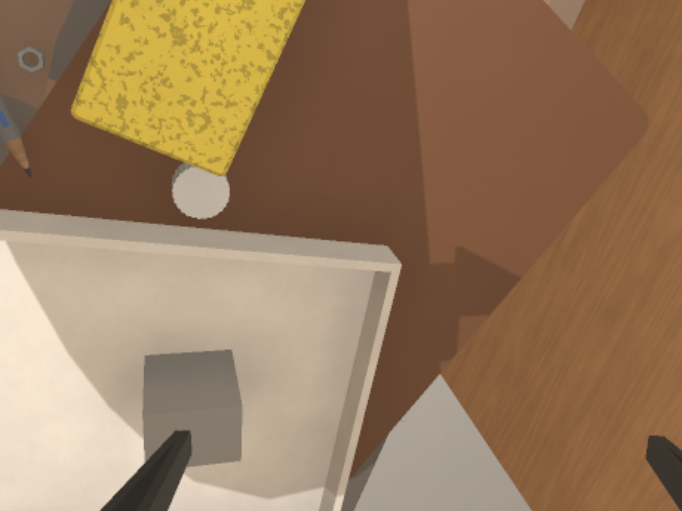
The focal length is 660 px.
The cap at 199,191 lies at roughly 13 inches from the camera.
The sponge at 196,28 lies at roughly 11 inches from the camera.
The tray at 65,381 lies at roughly 14 inches from the camera.
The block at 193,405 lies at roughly 13 inches from the camera.
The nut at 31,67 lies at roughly 12 inches from the camera.
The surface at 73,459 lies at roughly 15 inches from the camera.
